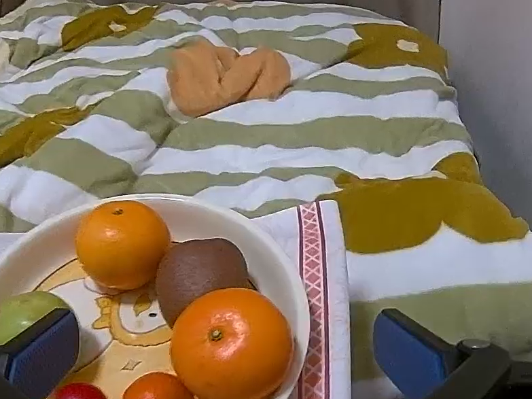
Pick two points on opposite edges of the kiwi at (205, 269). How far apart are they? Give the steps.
Actual size ≈ 5.3 cm
Opposite edges: (155, 292), (242, 253)
Apparent size = √((242 - 155)² + (292 - 253)²) = 95 px
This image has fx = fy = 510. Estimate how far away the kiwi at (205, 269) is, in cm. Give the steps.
Depth = focal length × actual size / apparent size = 510 × 5.3 / 95 = 28.5 cm
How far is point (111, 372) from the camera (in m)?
0.269
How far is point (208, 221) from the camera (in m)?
0.326
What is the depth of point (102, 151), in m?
0.700
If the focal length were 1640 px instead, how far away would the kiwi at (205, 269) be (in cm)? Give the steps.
Depth = focal length × actual size / apparent size = 1640 × 5.3 / 95 = 91.5 cm
